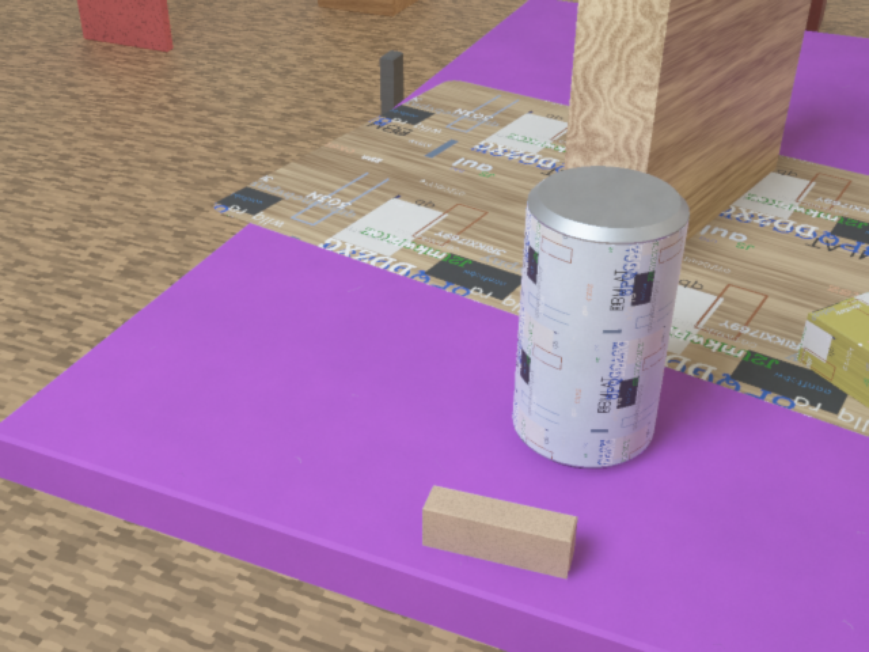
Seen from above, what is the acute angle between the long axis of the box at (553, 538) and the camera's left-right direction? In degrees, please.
17°
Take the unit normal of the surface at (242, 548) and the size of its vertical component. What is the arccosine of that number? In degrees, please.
90°
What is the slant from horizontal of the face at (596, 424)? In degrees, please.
90°
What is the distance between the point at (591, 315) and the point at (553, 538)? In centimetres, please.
9 cm
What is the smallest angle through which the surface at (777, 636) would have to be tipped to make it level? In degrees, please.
0°
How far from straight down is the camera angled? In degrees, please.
57°
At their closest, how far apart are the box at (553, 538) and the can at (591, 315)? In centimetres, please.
5 cm
